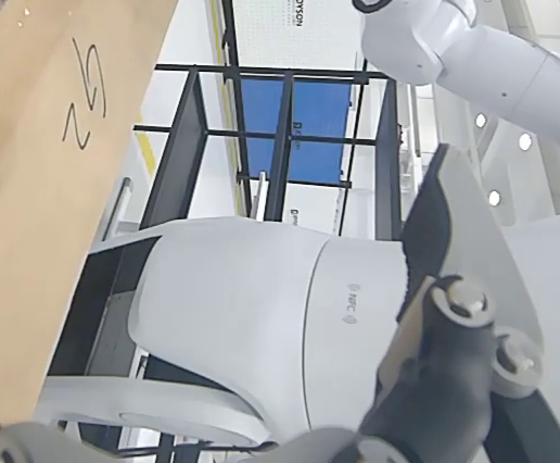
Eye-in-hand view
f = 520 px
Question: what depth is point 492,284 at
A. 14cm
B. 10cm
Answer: B. 10cm

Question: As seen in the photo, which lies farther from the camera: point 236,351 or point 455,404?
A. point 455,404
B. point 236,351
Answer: B. point 236,351

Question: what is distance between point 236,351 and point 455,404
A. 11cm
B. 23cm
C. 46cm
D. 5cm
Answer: C. 46cm

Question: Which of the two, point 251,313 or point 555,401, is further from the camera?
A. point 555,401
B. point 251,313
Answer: B. point 251,313

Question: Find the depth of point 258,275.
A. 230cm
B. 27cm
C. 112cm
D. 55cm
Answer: D. 55cm

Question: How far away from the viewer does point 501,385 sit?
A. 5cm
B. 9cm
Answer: B. 9cm

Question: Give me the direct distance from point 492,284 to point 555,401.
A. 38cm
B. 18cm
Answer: A. 38cm

